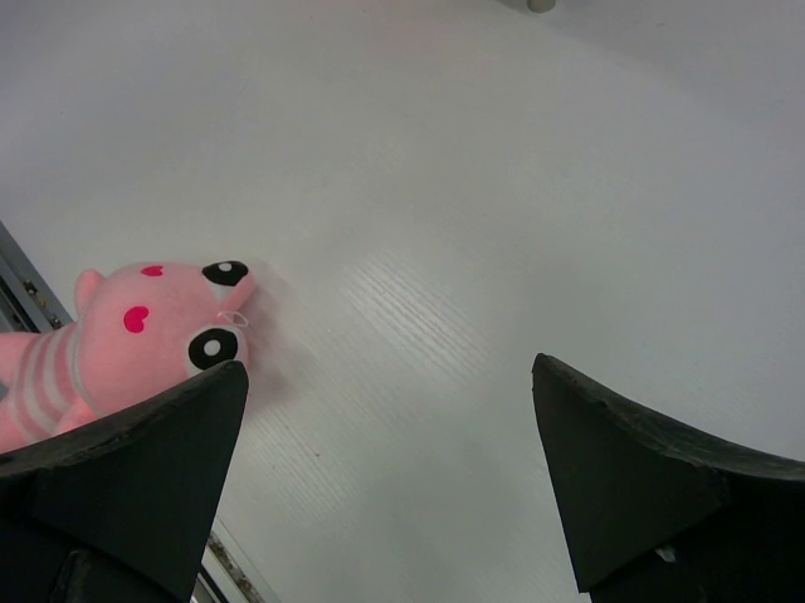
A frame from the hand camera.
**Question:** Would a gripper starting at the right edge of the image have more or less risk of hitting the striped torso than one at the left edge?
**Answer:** Less

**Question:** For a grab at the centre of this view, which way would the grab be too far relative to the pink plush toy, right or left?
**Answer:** Right

